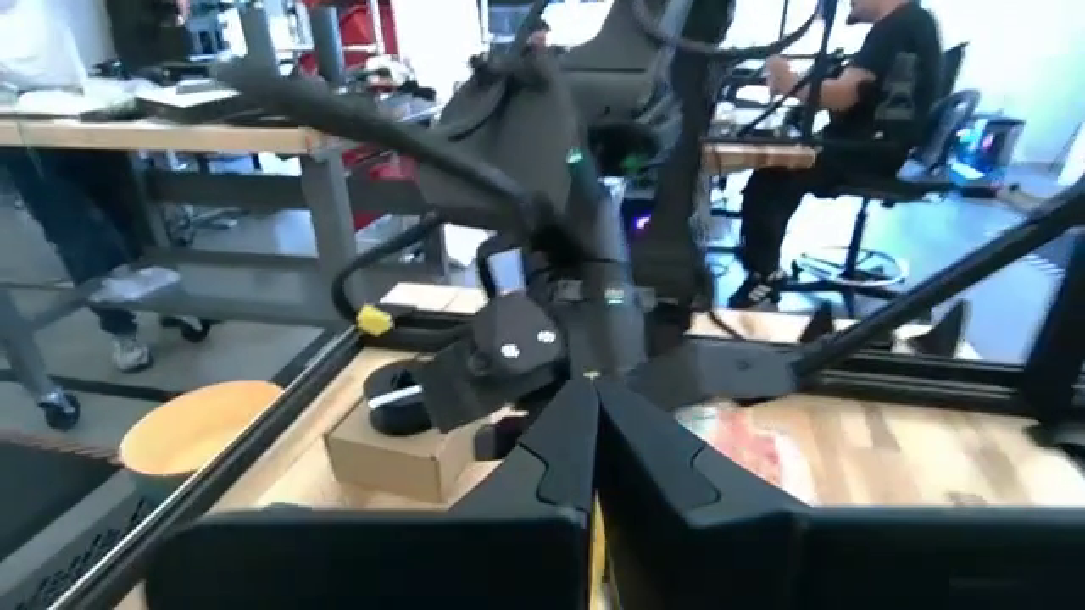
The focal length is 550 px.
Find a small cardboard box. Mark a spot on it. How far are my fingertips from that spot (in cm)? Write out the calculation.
Where the fingertips would meet: at (597, 405), depth ~ 11.0 cm
Small cardboard box: at (409, 466), depth ~ 44.5 cm
Ahead = object depth - fingertip depth = 44.5 - 11.0 = 33.5 cm
Right of the fingertips ~ -12.1 cm
Down from the fingertips ~ 10.9 cm
Total distance = sqrt(ahead**2 + right**2 + down**2) = sqrt(33.5**2 + (-12.1)**2 + 10.9**2) = 37.2 cm
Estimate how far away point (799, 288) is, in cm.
252.1
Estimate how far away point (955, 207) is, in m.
3.53
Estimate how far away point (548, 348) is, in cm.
22.6
